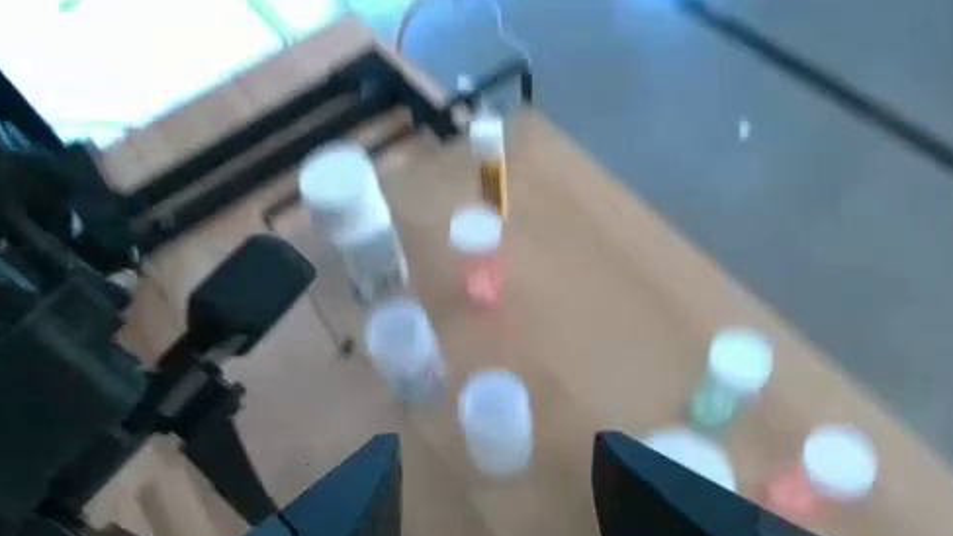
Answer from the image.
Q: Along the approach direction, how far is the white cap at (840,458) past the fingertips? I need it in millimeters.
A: 121 mm
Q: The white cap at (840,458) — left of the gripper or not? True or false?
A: false
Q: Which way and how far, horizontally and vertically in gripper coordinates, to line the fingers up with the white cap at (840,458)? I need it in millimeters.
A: 143 mm right, 71 mm down
